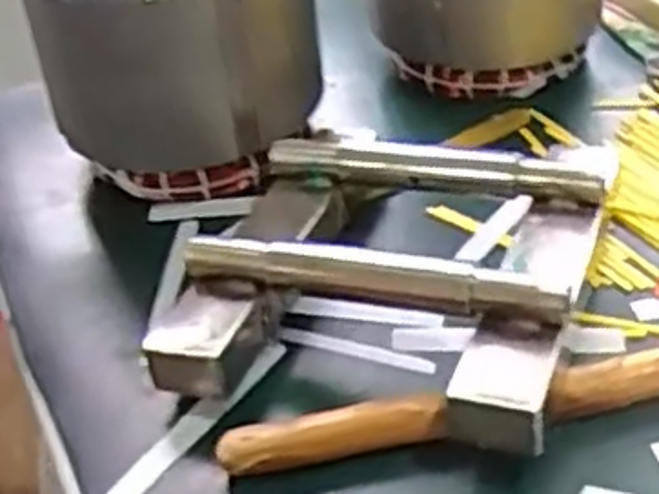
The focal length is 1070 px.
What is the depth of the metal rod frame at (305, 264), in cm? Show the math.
Edges: (146, 332), (564, 329)
Physical size ≈ 20.3 cm
Size in the image = √((564 − 146)² + (332 − 329)²) = 418 px
Depth = focal length × physical size / size in the image = 1070 × 20.3 / 418 = 52.0 cm
